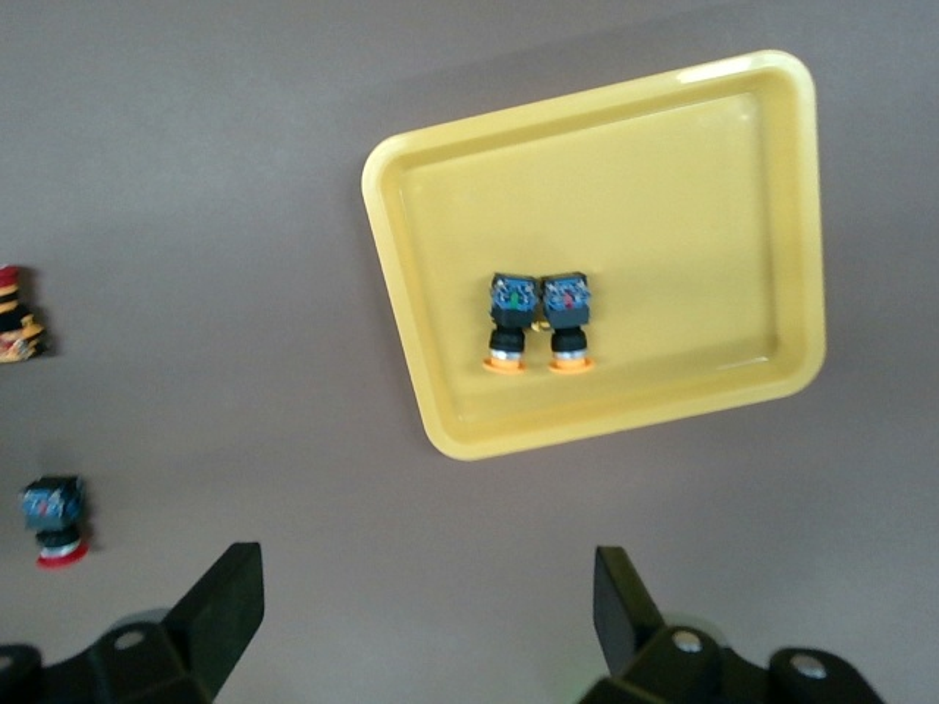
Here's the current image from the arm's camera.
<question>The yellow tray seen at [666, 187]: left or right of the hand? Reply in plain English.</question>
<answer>From what I can see, right.</answer>
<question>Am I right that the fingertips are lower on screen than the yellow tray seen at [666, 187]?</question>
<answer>Yes.</answer>
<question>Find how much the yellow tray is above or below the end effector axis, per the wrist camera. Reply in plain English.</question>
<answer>Estimate: 0.158 meters up.</answer>
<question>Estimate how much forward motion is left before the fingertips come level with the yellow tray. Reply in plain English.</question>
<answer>About 0.302 meters.</answer>
